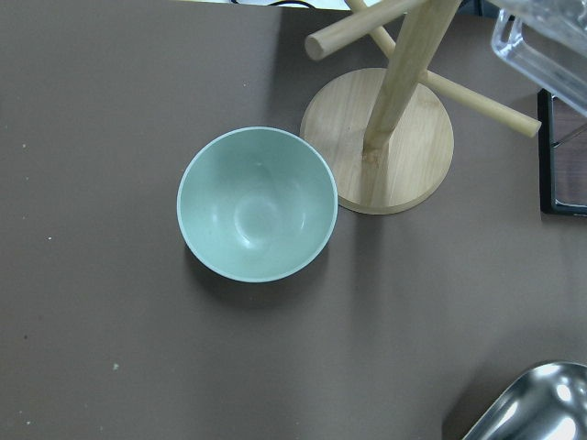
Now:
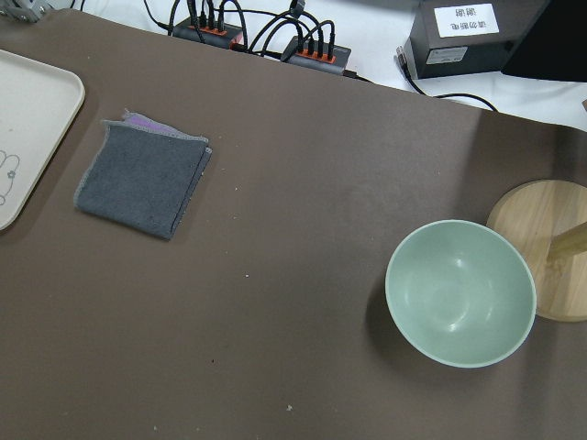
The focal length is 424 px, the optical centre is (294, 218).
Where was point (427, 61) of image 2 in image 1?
out of view
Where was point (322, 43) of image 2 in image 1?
out of view
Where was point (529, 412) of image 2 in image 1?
[363, 311]
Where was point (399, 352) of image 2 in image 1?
[224, 282]
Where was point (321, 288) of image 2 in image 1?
[133, 234]
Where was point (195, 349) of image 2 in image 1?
[5, 329]
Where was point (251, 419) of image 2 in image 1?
[77, 387]
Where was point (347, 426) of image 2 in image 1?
[179, 370]
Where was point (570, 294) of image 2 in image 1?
[389, 184]
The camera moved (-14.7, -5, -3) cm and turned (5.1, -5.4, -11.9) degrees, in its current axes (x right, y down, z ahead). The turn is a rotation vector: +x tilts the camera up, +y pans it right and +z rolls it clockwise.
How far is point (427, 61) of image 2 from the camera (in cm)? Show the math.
In image 1: out of view, so can't triangulate
Depth by eye: about 59.6 cm
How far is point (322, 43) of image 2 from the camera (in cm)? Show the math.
In image 1: out of view, so can't triangulate
Depth by eye: about 59.8 cm
